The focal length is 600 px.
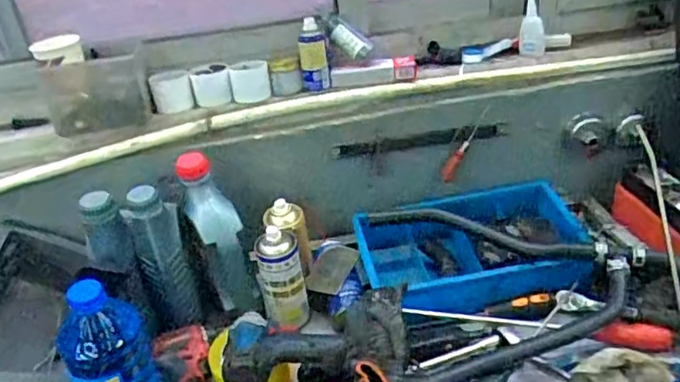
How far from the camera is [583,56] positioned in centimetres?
103.7

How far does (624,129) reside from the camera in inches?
42.68

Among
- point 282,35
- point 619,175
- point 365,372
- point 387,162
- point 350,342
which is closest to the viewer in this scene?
point 365,372

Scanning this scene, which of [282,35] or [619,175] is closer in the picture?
[282,35]

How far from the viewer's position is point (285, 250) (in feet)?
2.84

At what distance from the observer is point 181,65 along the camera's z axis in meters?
1.00

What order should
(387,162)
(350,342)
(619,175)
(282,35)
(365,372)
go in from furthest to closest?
(619,175)
(387,162)
(282,35)
(350,342)
(365,372)

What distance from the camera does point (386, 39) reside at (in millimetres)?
1022

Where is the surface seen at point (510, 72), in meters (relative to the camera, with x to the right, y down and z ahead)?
(0.287, -0.201, 1.014)

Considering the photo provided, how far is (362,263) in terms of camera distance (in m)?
0.99

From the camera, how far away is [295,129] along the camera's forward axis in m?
0.97

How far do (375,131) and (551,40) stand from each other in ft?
1.15

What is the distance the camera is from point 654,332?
0.84 metres

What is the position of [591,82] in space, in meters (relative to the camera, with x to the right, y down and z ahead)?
(0.430, -0.185, 1.024)

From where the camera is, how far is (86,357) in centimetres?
71.5

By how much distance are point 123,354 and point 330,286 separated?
0.34 m

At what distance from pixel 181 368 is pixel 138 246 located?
0.19m

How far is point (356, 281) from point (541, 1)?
0.59 metres

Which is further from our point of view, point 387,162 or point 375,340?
point 387,162

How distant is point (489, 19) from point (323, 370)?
637mm

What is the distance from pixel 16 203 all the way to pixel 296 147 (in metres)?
0.48

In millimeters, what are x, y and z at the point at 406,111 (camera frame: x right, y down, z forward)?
(109, -131, 981)

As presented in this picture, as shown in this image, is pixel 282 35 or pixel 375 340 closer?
pixel 375 340
